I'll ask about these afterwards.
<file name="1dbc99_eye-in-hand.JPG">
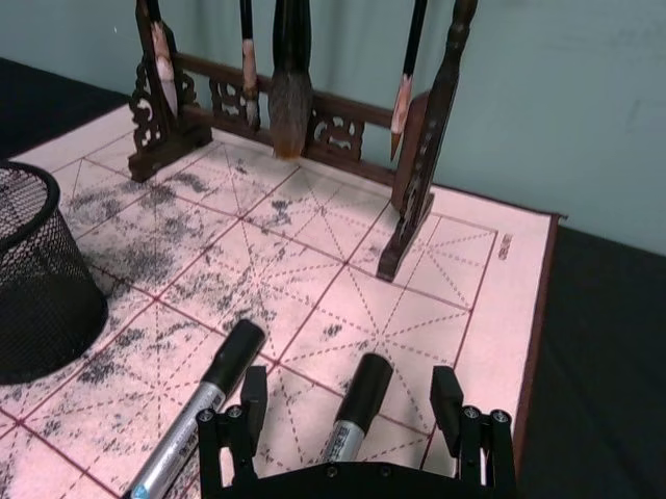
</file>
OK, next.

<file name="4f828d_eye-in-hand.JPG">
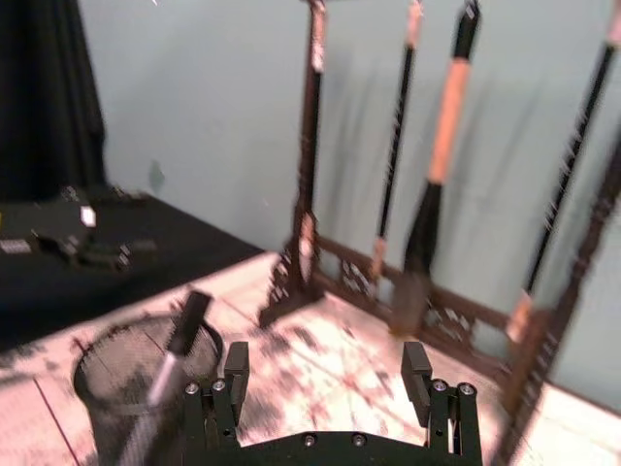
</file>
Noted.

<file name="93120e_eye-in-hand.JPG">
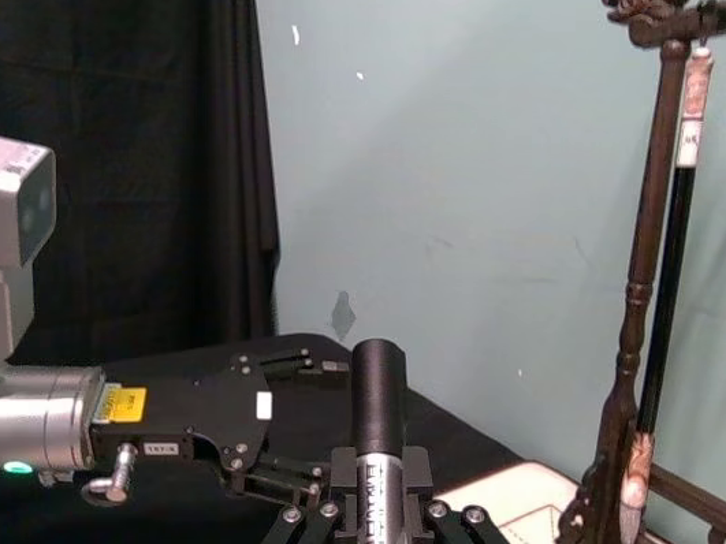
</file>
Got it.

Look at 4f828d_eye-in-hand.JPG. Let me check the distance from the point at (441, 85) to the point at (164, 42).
573 mm
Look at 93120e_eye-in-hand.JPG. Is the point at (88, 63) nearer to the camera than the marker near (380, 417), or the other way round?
the marker near (380, 417)
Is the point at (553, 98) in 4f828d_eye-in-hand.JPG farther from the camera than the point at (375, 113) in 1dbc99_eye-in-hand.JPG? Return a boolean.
true
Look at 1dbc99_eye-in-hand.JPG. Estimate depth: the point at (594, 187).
354 mm
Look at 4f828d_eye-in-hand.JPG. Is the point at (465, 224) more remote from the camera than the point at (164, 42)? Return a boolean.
false
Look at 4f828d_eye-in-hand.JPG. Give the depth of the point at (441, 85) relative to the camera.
409 mm
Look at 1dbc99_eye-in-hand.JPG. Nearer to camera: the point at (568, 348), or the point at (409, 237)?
the point at (568, 348)
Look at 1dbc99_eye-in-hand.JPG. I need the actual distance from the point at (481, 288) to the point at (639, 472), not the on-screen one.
136 mm
